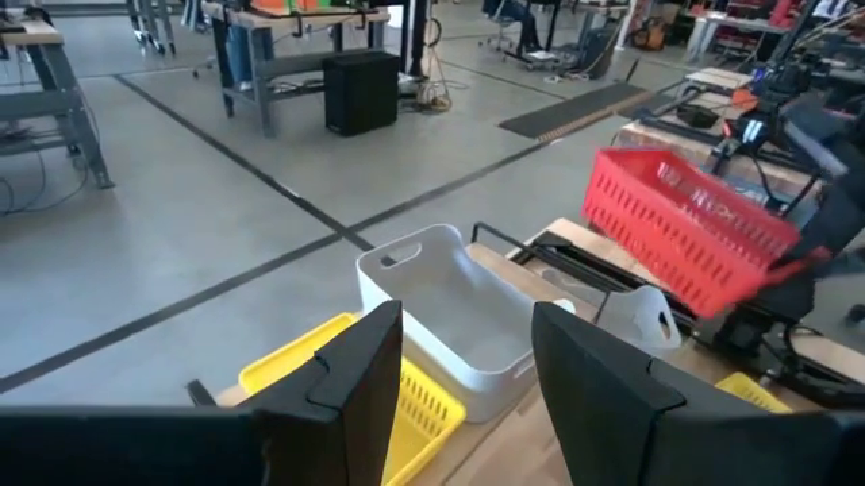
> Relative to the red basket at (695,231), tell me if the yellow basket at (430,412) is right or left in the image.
Left.
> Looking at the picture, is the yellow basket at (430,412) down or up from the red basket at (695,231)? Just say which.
Down.
